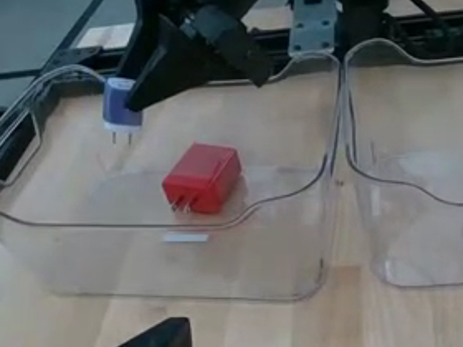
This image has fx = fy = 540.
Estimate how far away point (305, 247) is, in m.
0.348
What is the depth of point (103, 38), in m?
0.699
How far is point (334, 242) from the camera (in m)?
0.417
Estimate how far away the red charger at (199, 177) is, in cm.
44.3
